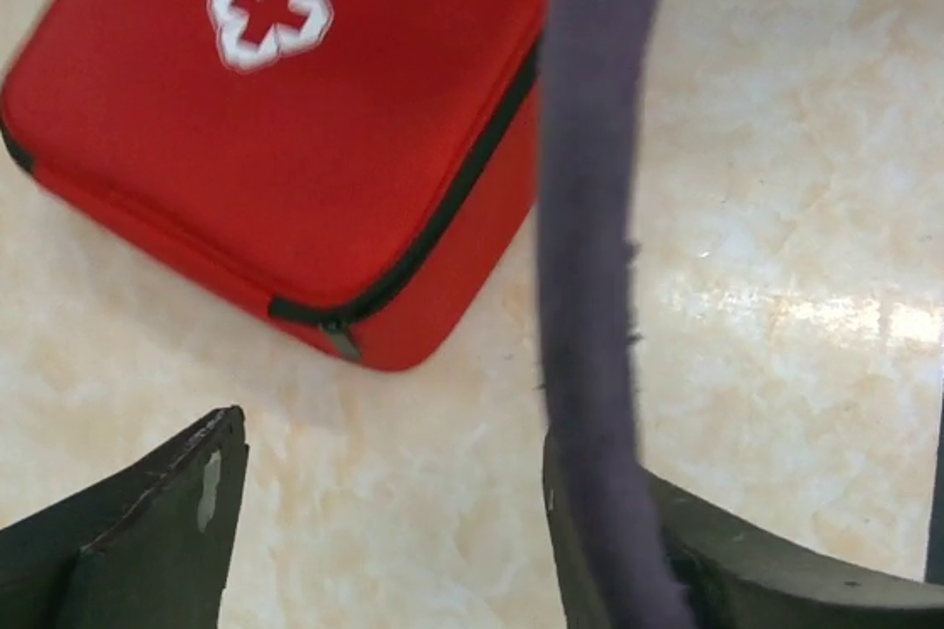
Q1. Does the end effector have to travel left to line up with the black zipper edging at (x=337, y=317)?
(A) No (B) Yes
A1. (B)

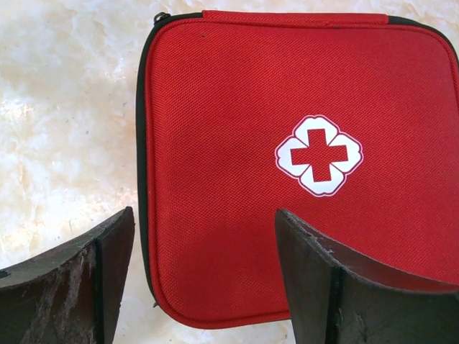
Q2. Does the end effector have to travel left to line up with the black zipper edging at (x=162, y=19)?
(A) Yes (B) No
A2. (A)

